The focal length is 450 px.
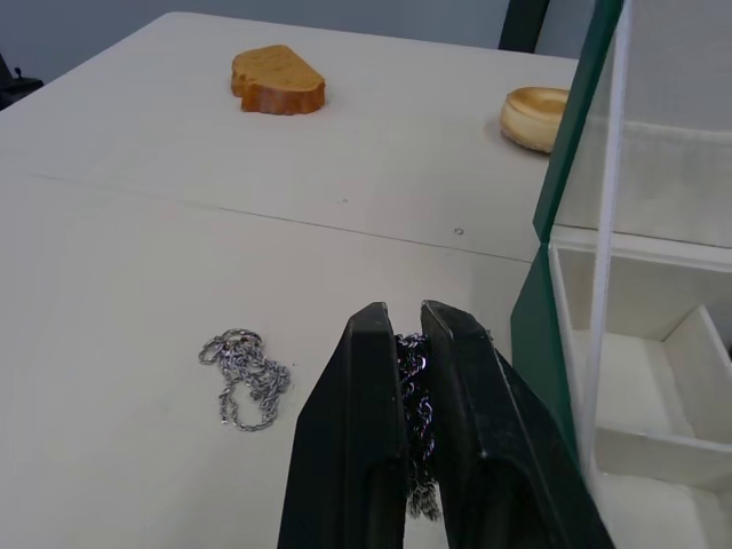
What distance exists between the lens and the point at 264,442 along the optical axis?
205 mm

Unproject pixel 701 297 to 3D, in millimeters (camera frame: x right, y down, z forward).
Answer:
(166, 13, 221)

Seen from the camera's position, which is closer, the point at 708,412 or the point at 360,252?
the point at 708,412

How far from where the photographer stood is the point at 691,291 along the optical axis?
22.0 centimetres

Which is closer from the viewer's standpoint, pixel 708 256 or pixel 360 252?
pixel 708 256

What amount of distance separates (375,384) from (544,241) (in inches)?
7.23

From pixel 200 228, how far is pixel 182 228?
0.041 feet

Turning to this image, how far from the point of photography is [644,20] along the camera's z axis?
187mm

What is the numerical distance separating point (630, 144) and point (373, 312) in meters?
0.188

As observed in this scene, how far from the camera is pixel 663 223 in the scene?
0.226 m

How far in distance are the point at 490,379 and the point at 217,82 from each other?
52.1 cm

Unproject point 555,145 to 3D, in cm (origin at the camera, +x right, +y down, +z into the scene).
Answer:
(9.2, -6.2, 21.9)

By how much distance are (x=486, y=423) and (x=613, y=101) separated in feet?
0.648

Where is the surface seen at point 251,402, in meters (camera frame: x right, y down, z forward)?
(-0.056, 0.063, 0.218)

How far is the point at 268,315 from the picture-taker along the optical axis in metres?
0.259

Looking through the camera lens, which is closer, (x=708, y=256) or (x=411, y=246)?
(x=708, y=256)

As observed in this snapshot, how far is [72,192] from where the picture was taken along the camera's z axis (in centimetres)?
34.0

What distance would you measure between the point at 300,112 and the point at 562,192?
11.73 inches

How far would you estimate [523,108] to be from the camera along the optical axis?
384 millimetres

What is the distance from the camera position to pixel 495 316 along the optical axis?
26.4cm

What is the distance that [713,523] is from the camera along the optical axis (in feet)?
0.587
